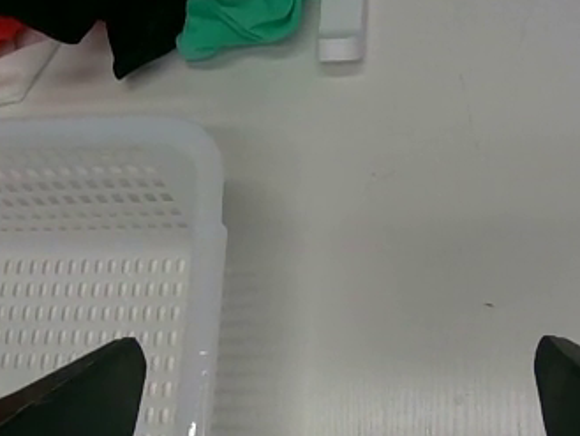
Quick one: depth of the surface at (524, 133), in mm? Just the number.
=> 431
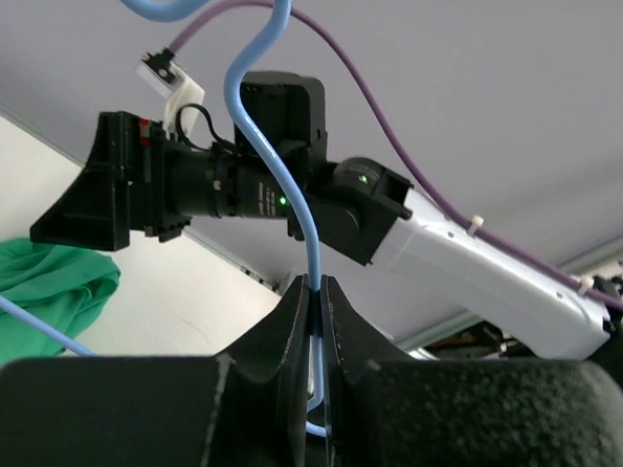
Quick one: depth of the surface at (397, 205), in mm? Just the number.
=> 311
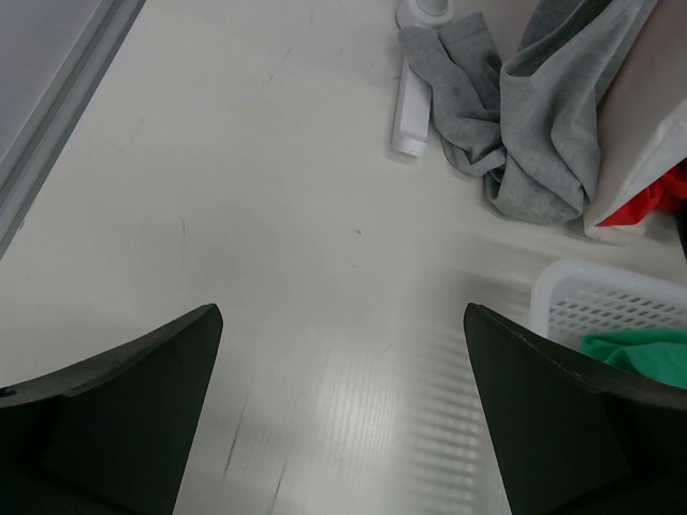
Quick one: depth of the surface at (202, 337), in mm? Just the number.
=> 132
